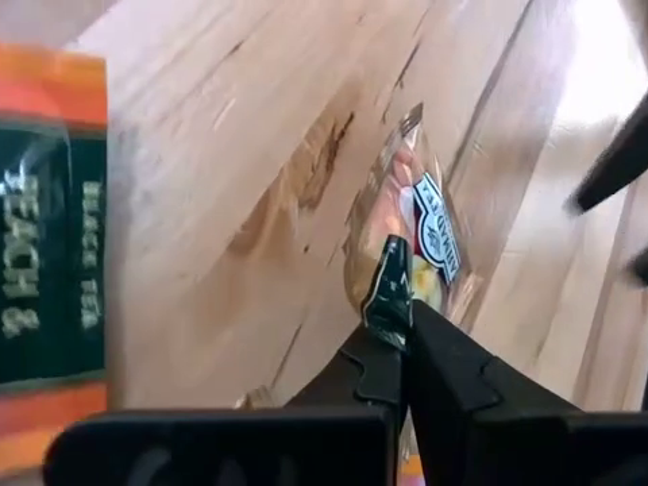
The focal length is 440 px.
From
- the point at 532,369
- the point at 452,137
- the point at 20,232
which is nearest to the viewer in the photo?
the point at 20,232

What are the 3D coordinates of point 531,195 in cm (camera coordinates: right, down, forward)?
(8.6, -2.0, 17.2)

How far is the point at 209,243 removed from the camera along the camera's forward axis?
9.5 cm

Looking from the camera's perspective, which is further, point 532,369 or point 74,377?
point 532,369

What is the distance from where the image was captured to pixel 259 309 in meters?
0.10

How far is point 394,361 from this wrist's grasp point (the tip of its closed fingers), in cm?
3.7

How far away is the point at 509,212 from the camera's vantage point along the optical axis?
0.16 m

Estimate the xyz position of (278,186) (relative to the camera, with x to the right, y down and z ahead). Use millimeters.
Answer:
(-10, -13, 104)

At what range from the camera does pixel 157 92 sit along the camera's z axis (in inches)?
3.50

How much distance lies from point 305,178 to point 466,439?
7.0cm

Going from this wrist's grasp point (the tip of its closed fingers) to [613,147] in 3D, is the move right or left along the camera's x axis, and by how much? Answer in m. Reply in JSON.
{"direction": "right", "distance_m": 0.051}

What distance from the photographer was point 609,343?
222mm

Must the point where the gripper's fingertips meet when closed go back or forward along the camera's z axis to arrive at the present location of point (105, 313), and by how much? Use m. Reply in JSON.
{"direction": "back", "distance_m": 0.025}

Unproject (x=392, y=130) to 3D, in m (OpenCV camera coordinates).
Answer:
(0.020, -0.033, 0.126)

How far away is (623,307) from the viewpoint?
0.23m

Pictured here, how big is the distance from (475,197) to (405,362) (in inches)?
3.35

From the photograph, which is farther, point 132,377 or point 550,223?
point 550,223

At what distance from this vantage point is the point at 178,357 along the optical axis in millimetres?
91

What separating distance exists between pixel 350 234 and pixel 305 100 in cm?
3.6

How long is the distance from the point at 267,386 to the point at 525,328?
0.12m

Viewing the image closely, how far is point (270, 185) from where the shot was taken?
0.10 m

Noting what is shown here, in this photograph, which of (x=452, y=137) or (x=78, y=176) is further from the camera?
(x=452, y=137)

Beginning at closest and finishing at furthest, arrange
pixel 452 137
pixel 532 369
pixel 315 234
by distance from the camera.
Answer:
pixel 315 234 < pixel 452 137 < pixel 532 369

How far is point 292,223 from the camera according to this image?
0.349 feet

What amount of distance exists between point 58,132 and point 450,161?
0.353 feet

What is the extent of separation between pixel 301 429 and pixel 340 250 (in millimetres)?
82

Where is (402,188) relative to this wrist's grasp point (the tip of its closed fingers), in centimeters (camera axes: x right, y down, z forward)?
(0.0, -3.5, 1.0)
